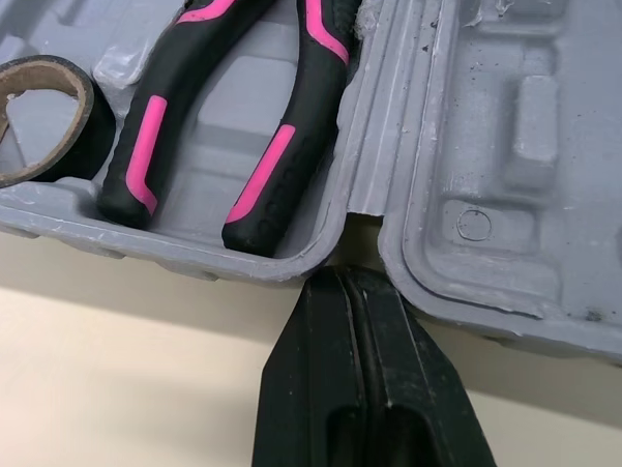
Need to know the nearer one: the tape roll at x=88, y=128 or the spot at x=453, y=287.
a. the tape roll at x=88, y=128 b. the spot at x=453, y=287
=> b.
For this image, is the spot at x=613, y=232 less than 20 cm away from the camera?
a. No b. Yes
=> b.
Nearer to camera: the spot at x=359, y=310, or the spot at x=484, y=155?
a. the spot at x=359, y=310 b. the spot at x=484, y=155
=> a.
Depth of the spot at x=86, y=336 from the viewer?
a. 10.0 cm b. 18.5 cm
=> a.
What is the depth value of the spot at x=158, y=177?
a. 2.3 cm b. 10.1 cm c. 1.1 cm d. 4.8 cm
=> b.
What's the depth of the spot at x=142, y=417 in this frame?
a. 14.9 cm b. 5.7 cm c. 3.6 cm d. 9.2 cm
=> d.
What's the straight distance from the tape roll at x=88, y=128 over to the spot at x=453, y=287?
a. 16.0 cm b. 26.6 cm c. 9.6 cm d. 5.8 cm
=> c.
